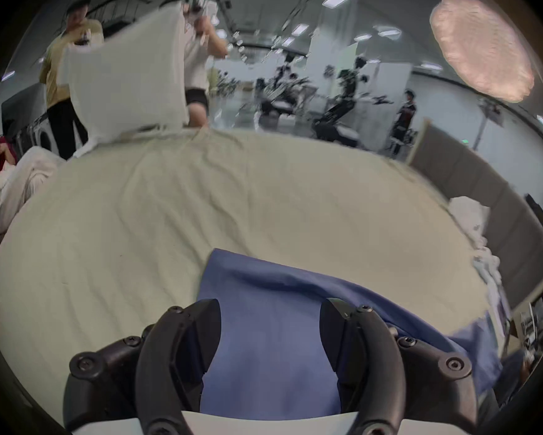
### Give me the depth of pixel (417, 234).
approximately 368 millimeters

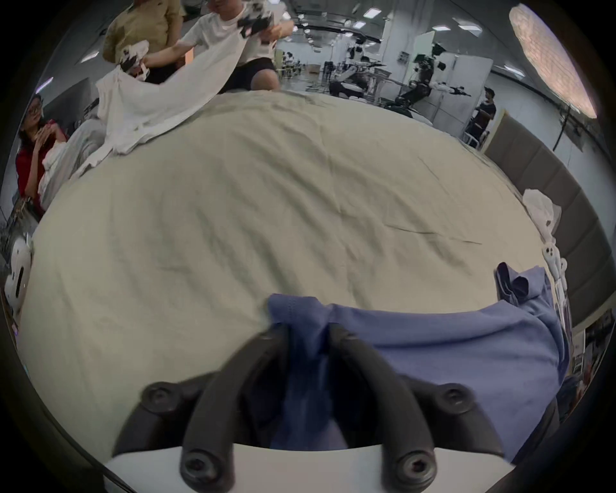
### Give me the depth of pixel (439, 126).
approximately 2085 millimeters

